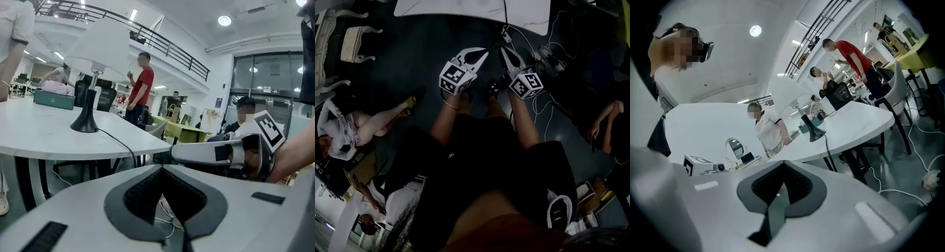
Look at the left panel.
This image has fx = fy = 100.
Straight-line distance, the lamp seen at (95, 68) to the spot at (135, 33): 3.8 m.
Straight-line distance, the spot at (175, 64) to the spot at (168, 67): 0.4 m.
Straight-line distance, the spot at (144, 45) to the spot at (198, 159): 4.0 m.
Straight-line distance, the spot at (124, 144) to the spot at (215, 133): 4.3 m.
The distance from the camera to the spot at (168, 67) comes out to 3.3 m.
